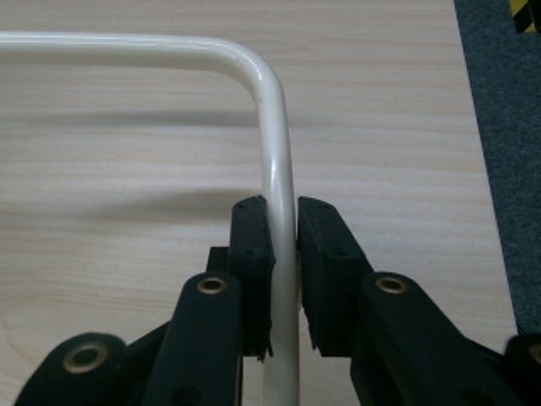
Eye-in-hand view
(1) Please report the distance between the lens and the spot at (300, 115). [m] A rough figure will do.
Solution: The depth of the spot at (300, 115) is 0.20 m.
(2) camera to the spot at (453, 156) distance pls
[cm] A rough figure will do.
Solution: Along the camera's viewing axis, the spot at (453, 156) is 18 cm out.
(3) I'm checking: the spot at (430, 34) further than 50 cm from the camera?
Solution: No
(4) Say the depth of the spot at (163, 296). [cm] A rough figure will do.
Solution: Looking through the camera, the spot at (163, 296) is about 16 cm away.
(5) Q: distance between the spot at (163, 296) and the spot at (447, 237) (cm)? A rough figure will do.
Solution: Taking depth into account, the spot at (163, 296) and the spot at (447, 237) are 13 cm apart.
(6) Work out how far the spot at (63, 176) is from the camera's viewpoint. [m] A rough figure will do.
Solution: The camera is separated from the spot at (63, 176) by 0.19 m.
